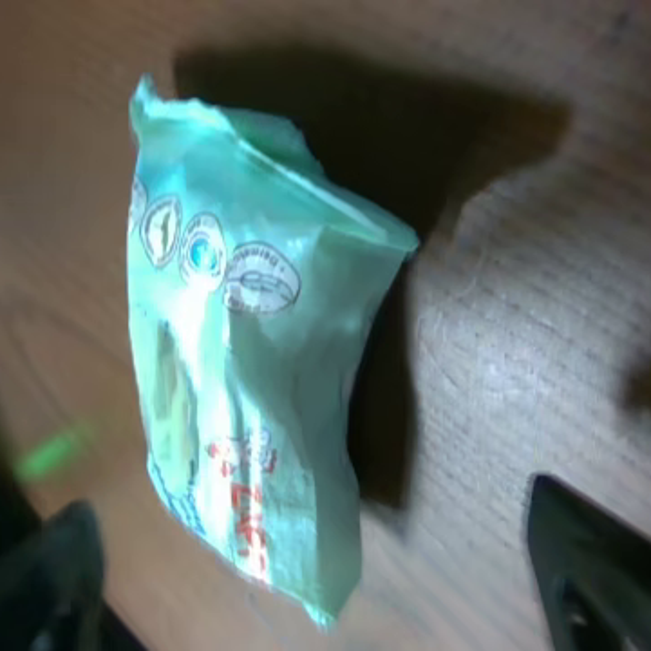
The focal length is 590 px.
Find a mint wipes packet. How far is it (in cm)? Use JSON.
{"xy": [268, 254], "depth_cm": 10.3}
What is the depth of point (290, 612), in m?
0.206
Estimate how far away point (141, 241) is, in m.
0.125
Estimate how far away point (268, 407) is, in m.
0.112
